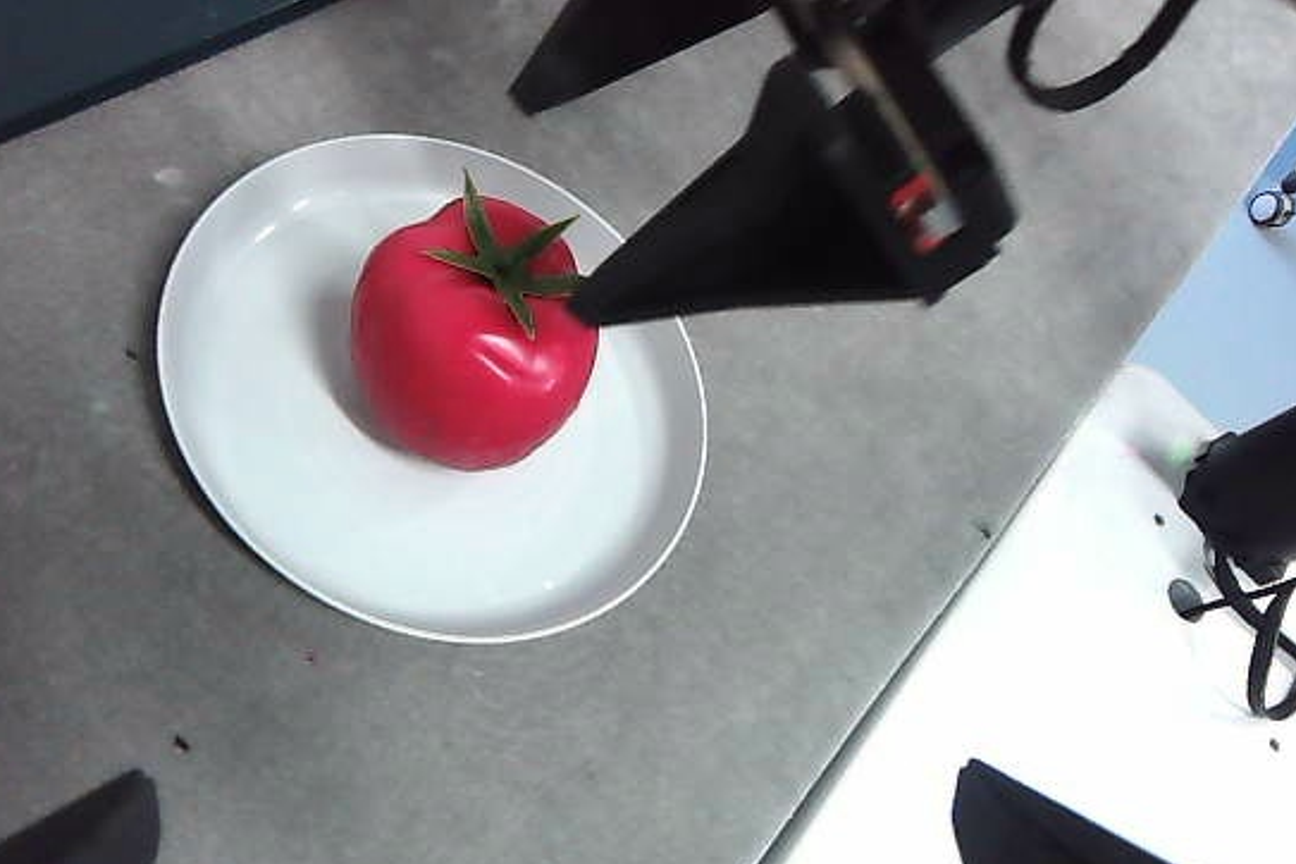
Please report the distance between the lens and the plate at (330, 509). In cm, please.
about 34 centimeters
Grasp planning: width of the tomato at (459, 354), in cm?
about 7 centimeters
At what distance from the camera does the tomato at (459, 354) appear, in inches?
about 12 inches
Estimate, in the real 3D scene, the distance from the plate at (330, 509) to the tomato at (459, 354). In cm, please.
about 7 centimeters
